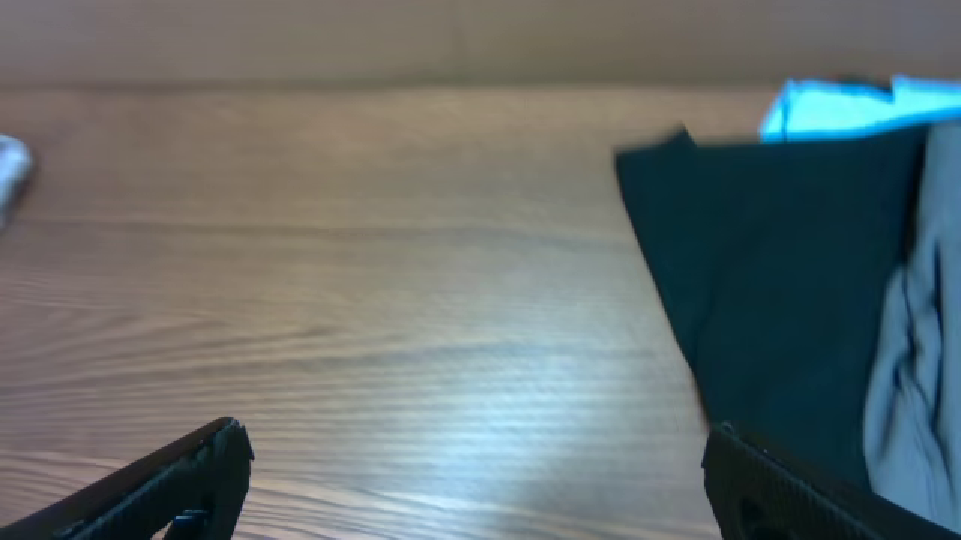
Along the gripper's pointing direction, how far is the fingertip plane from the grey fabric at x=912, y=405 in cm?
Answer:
17.7 centimeters.
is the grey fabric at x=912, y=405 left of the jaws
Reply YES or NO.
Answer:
NO.
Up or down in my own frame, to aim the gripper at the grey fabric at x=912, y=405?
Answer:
Down.
